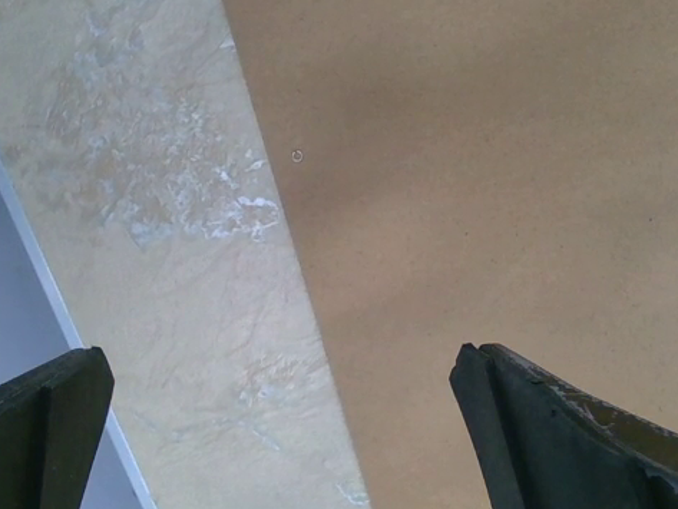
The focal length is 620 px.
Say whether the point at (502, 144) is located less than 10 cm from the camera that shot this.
No.
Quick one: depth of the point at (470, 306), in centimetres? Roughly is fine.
~26 cm.
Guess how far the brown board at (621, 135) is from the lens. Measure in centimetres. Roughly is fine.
~23 cm.
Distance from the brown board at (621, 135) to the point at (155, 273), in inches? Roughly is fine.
~8 in.
